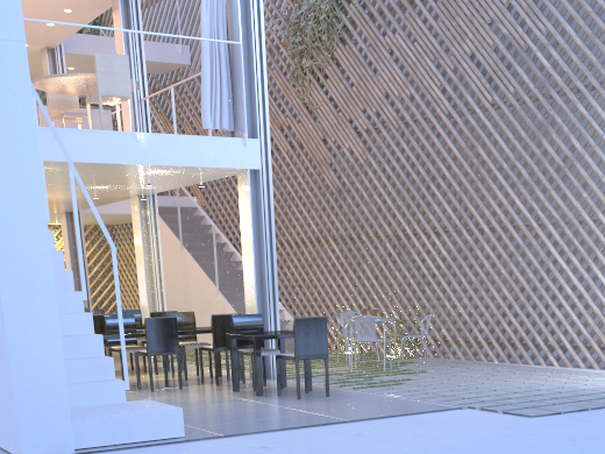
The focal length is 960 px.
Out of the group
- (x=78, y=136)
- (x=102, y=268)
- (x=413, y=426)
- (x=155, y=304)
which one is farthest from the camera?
(x=102, y=268)

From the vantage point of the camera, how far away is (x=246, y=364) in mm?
7219

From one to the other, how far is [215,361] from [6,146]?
2502mm

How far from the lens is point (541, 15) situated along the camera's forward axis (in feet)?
22.0

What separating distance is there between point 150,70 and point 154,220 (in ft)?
9.89

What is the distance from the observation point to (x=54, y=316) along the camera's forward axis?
362cm

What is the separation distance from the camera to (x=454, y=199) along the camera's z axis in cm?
728

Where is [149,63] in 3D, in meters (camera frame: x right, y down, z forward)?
(-1.41, -1.40, 10.20)

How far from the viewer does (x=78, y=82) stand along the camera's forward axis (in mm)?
6253

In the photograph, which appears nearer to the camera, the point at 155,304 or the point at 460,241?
the point at 460,241

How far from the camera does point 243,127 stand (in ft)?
20.3

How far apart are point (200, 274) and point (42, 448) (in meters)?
5.57

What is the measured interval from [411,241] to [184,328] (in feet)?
13.2

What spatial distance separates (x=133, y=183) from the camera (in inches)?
271

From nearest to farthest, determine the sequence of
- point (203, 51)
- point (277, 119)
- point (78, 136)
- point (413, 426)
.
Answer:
point (413, 426), point (78, 136), point (203, 51), point (277, 119)

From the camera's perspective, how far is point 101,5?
322 inches

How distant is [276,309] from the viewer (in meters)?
6.19

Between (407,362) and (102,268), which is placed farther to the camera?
(102,268)

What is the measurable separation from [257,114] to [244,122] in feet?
0.36

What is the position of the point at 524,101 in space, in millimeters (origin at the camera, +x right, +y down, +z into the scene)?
(1470, -776, 6928)

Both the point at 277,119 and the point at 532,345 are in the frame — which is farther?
the point at 277,119

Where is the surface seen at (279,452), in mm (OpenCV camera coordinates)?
(-93, 797, 3523)

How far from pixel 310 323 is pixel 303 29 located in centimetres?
404
